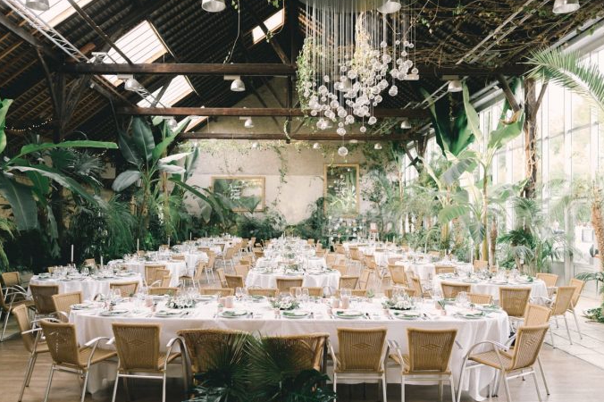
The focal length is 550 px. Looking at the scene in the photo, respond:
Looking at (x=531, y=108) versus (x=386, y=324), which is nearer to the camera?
(x=386, y=324)

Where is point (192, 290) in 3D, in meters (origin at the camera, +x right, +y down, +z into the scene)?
(-1.02, 0.84, 5.07)

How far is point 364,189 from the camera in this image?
21163 mm

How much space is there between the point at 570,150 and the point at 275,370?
8036 millimetres

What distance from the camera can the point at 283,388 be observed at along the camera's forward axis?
3.89 m

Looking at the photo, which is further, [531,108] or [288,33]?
[288,33]

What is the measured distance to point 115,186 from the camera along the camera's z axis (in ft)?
37.6

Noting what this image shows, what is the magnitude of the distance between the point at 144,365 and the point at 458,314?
259cm

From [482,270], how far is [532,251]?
5.21 feet

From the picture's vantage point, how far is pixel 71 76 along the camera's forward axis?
1061cm

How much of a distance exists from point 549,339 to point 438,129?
21.9 ft

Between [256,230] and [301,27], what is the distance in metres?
7.93

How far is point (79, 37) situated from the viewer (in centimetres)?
1007

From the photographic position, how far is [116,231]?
10198 mm

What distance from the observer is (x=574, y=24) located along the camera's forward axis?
877 centimetres

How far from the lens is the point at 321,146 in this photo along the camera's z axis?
21227 mm

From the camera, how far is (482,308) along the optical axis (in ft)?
16.1

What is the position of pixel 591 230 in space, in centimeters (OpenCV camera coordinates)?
(503, 51, 967)

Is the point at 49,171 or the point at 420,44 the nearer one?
the point at 49,171

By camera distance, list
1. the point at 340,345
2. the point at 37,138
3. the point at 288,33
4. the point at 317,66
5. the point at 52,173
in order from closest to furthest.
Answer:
the point at 340,345 → the point at 52,173 → the point at 37,138 → the point at 317,66 → the point at 288,33

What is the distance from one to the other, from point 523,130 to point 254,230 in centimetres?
1173

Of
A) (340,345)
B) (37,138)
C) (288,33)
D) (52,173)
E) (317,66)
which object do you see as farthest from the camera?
(288,33)

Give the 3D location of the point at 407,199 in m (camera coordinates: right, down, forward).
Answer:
(2.84, -0.03, 14.84)
